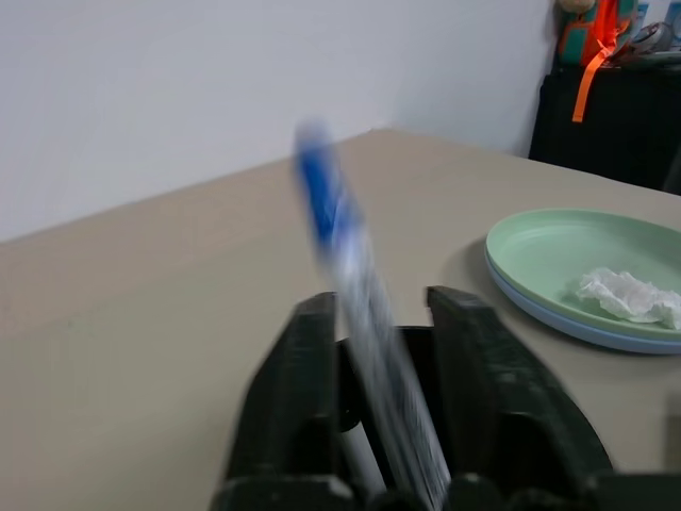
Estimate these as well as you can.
the light blue plate at <575, 325> distance from lens: 28.0 centimetres
the point at <336, 202> depth value: 12.5 centimetres
viewer distance to the point at <156, 276>: 39.6 centimetres
the point at <663, 18> depth from viewpoint: 108.0 centimetres
